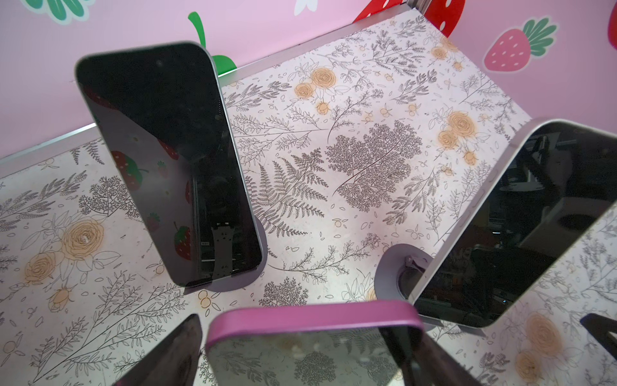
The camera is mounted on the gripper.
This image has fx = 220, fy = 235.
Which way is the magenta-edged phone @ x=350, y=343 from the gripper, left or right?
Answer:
right
